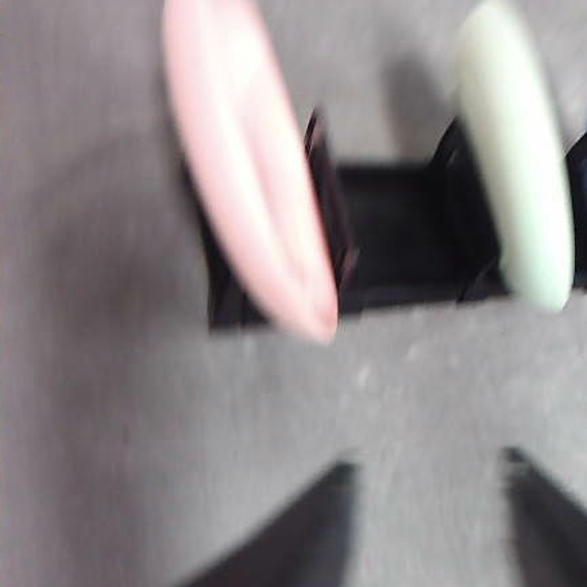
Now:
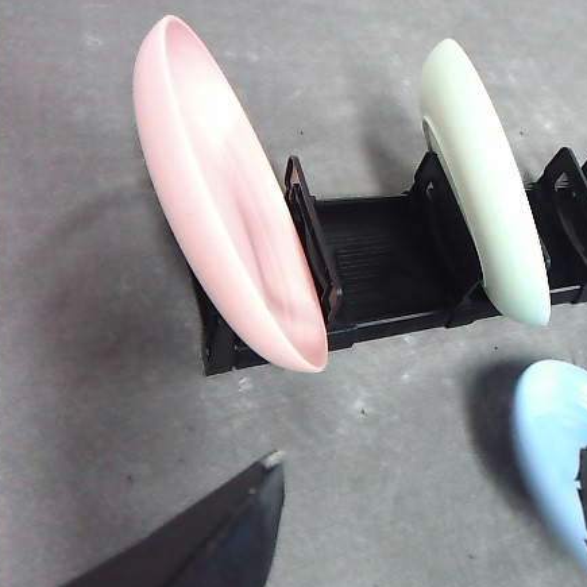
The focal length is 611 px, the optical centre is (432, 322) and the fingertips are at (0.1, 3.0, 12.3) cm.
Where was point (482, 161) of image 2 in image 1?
[518, 130]
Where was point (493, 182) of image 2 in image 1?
[527, 153]
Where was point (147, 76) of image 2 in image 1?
[183, 21]
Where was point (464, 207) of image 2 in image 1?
[493, 177]
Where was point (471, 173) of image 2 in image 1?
[505, 141]
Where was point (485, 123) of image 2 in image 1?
[523, 92]
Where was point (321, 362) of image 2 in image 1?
[332, 328]
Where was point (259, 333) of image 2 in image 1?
[277, 291]
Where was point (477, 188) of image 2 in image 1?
[509, 158]
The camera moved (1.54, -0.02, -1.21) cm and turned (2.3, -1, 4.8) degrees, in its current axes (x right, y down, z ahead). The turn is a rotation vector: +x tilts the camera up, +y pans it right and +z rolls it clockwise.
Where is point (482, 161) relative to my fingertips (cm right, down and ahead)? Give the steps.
Same point in image 1: (518, 130)
Lens distortion: small
Corrected for the turn = (518, 130) rotated by (-2.3, 1, -4.8) degrees = (513, 149)
Parallax in x = 513 - 482 = 31 px
Pixels from centre = 513 - 432 = 81 px
Depth = (focal length * move right - pixels from centre * move ahead) / parallax = (611 * 1.54 - 81 * (-1.21)) / 31 = (940.94 - (-98.01)) / 31 = 1038.95 / 31 = 33.5 cm
Right of the camera = (x - centre x) * depth / focal length = (482 - 432) * 33.5 / 611 = 2.7 cm
Down from the camera = (y - centre y) * depth / focal length = (161 - 322) * 33.5 / 611 = -8.8 cm
Offset = (right, down, depth) - fingertips = (2.7, -8.8, 33.5) - (0.1, 3.0, 12.3) = (2.6, -11.8, 21.2) cm
Is that point where the fingertips would close? no
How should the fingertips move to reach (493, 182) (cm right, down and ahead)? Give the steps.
Same point in image 1: (527, 153)
Lens distortion: small
Corrected for the turn = (527, 153) rotated by (-2.3, 1, -4.8) degrees = (524, 171)
Parallax in x = 524 - 493 = 31 px
Pixels from centre = 524 - 432 = 92 px
Depth = (focal length * move right - pixels from centre * move ahead) / parallax = (611 * 1.54 - 92 * (-1.21)) / 31 = (940.94 - (-111.32)) / 31 = 1052.26 / 31 = 33.9 cm
Right of the camera = (x - centre x) * depth / focal length = (493 - 432) * 33.9 / 611 = 3.4 cm
Down from the camera = (y - centre y) * depth / focal length = (182 - 322) * 33.9 / 611 = -7.8 cm
Offset = (right, down, depth) - fingertips = (3.4, -7.8, 33.9) - (0.1, 3.0, 12.3) = (3.3, -10.8, 21.6) cm
Is that point where the fingertips would close? no
